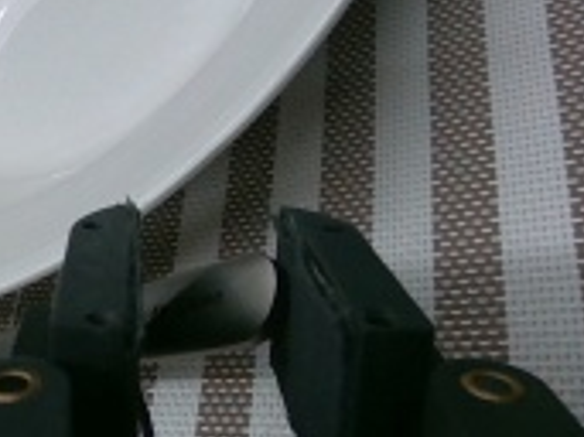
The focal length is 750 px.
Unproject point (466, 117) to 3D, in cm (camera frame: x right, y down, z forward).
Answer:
(3.3, -2.0, 15.5)

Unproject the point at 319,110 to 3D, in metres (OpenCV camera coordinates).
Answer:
(0.005, -0.024, 0.171)

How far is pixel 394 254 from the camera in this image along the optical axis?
0.146 m

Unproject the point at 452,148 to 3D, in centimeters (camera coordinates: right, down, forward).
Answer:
(3.0, -1.4, 15.3)

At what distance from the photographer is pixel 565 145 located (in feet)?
0.473

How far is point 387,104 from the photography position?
0.164 m

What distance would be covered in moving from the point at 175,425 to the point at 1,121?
0.391ft

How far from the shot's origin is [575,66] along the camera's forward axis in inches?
5.94

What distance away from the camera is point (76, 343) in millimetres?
72

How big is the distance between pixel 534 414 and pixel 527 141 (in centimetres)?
8.5

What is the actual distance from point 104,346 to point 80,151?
0.131 meters

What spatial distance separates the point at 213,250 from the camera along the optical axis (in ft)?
0.540

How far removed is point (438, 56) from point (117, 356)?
11.5 cm

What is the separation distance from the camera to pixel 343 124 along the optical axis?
0.167 meters

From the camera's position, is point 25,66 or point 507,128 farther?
point 25,66

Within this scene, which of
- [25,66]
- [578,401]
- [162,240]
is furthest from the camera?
[25,66]

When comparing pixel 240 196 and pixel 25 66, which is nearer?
pixel 240 196

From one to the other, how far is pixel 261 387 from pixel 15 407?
0.083 meters

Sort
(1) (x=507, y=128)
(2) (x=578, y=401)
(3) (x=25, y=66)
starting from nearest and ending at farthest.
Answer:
(2) (x=578, y=401), (1) (x=507, y=128), (3) (x=25, y=66)

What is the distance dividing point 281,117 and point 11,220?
0.217 feet

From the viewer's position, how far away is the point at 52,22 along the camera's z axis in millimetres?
228

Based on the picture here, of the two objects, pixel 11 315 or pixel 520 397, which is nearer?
pixel 520 397

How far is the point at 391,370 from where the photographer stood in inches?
3.03
